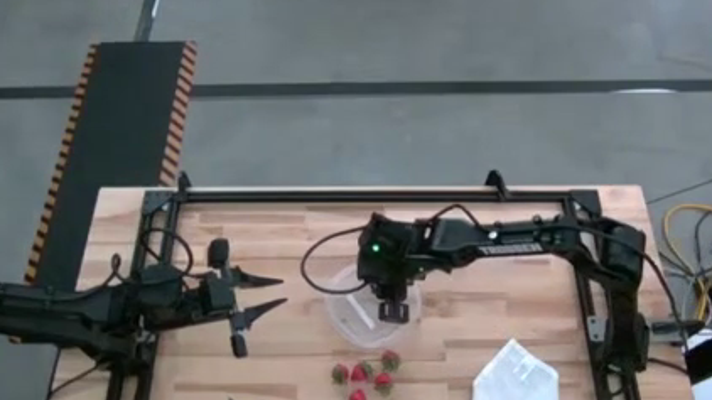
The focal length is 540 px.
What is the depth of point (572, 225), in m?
0.717
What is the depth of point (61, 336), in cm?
85.8
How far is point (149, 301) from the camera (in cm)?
72.4
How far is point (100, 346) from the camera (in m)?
0.879
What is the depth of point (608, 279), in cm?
71.8
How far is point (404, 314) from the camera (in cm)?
95.7
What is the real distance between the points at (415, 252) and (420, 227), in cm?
4.5
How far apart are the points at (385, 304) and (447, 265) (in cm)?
16.5
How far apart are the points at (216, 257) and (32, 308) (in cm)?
26.0
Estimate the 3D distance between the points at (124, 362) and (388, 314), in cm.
46.2
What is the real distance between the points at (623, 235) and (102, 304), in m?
0.740
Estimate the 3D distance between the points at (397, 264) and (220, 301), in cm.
31.4
